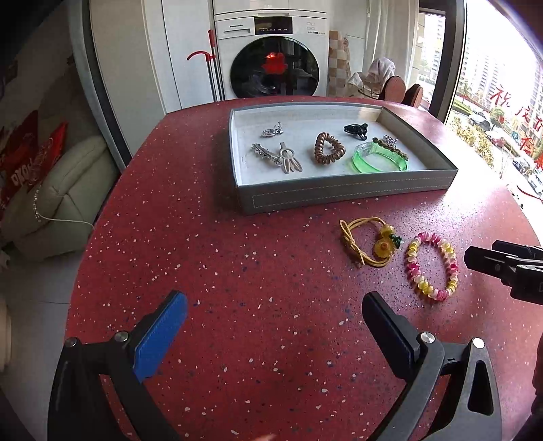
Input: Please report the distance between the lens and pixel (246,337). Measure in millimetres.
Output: ~132 millimeters
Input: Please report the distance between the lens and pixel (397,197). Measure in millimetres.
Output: ~209 millimeters
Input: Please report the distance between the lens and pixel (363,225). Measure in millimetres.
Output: ~187 millimeters
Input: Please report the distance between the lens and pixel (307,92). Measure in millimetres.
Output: ~1020 millimeters
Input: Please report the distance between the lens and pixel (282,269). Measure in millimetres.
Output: ~164 millimeters
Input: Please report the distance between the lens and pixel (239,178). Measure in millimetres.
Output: ~219 millimeters
